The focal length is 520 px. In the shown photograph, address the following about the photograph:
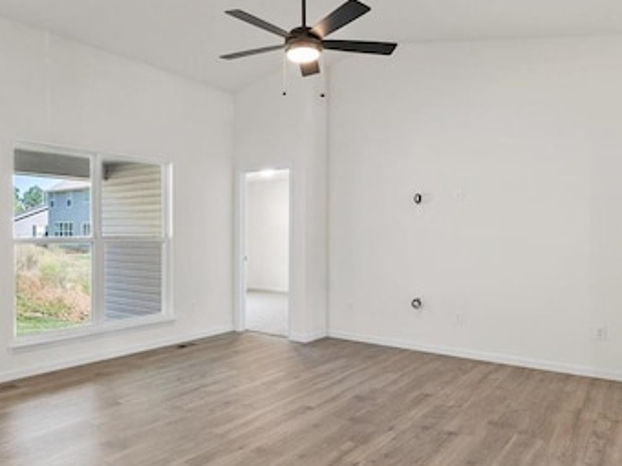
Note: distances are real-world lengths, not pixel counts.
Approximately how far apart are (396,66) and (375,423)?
13.1 feet

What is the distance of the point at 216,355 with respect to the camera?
5.37m

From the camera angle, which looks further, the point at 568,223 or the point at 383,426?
the point at 568,223

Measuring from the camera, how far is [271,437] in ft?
10.8

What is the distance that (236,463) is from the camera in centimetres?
290

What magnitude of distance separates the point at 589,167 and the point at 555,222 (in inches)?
22.6

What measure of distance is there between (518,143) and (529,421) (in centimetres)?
275

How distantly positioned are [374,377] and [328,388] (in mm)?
569

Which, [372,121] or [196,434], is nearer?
[196,434]

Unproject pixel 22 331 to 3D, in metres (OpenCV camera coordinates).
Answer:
(-2.62, 0.89, 4.46)

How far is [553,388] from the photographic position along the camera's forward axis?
15.1 feet

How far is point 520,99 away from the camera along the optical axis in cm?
532

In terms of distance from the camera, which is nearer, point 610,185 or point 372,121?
point 610,185

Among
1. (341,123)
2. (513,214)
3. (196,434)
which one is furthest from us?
(341,123)

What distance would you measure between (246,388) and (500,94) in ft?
12.5

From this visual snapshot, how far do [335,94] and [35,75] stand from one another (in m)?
3.39

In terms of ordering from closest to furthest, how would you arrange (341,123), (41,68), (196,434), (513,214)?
(196,434)
(41,68)
(513,214)
(341,123)

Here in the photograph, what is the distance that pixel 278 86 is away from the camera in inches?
249

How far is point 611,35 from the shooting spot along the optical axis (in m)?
4.95

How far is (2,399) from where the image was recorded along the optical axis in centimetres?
378

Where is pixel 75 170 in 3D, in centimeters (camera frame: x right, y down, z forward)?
(-236, -62, 498)

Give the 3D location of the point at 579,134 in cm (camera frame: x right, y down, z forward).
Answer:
(246, -92, 507)

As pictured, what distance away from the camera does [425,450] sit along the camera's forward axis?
126 inches
